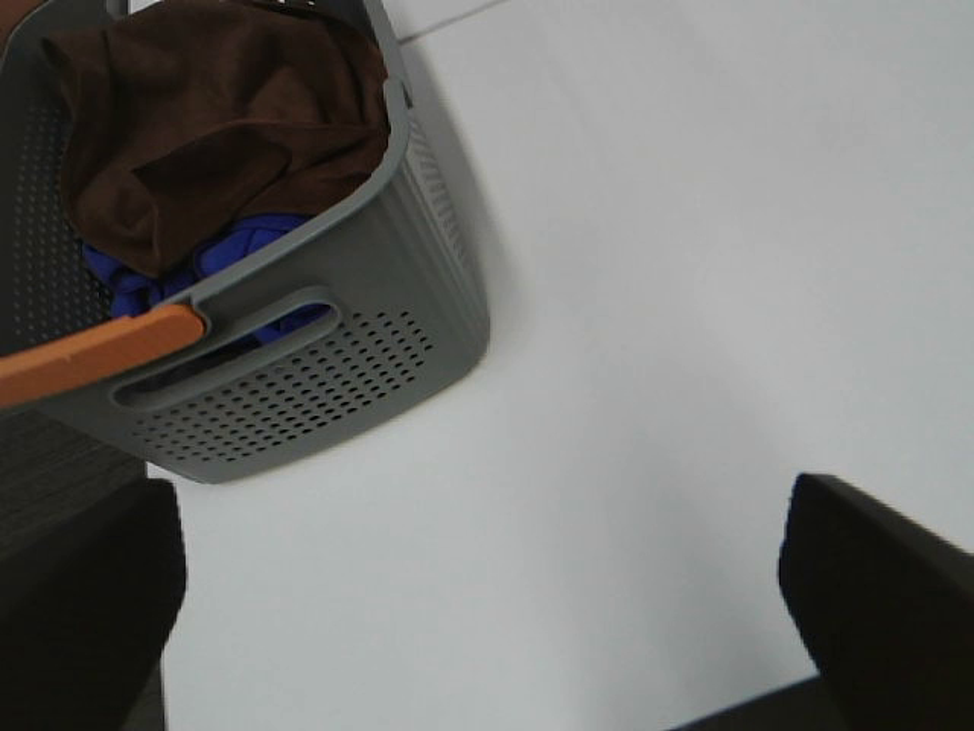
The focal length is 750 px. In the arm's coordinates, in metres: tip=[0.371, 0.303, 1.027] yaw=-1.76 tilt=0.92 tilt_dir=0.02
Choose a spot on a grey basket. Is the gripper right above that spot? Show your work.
Grey basket: pixel (384, 258)
Where the gripper would land: (635, 699)
Offset right in the picture ~ -0.090 m
Offset up in the picture ~ 0.182 m
Picture right, in the arm's axes = (cos(yaw), sin(yaw)) = (cos(-1.76), sin(-1.76)) = (-0.188, -0.982)
Picture up, in the arm's axes = (-sin(yaw), cos(yaw)) = (0.982, -0.188)
Move = offset right * picture right + offset up * picture up = -0.090 * (-0.188, -0.982) + 0.182 * (0.982, -0.188) = (0.196, 0.054) m
New position = tip + move = (0.371, 0.303) + (0.196, 0.054) = (0.567, 0.357) m
Length of the move = sqrt(0.196**2 + 0.054**2) = 0.203 m
Lined up (within 0.02 m)? 0.203 >= 0.02, so no
